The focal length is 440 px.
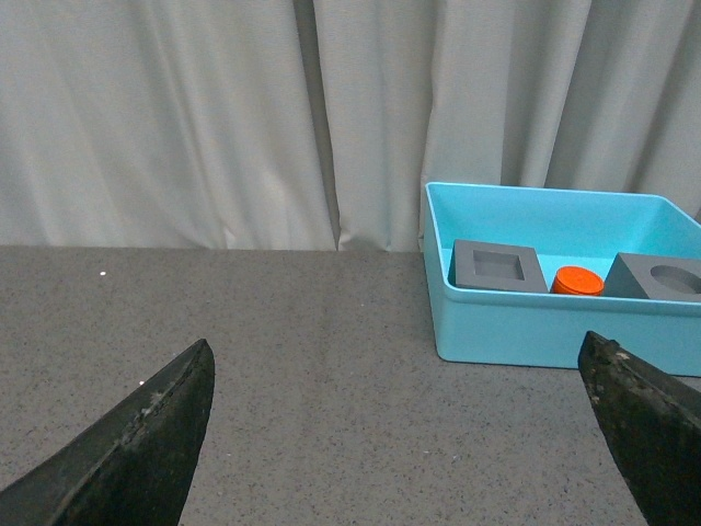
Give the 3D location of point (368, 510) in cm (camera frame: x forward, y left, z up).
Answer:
(33.1, -1.4, -18.3)

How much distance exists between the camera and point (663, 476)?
0.08 m

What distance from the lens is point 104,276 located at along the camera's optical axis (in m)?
0.57

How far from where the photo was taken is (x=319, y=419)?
1.304 ft

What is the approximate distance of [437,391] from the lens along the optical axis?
42.7 cm

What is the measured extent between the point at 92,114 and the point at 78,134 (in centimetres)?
3.8

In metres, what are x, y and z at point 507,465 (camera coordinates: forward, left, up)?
(0.364, -0.132, -0.164)

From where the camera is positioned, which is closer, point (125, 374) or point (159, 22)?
point (125, 374)

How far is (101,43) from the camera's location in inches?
18.84

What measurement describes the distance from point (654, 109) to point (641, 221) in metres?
0.15

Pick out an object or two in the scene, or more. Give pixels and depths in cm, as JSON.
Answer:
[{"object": "box", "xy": [548, 322], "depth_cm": 41.1}]

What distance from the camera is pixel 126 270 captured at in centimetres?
58.5

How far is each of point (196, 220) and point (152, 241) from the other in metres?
0.07

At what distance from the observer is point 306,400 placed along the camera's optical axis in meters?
0.41

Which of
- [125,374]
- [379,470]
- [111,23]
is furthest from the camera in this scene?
[111,23]

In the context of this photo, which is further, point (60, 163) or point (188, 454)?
point (60, 163)

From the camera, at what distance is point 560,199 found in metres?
0.59

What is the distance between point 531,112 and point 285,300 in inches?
15.22
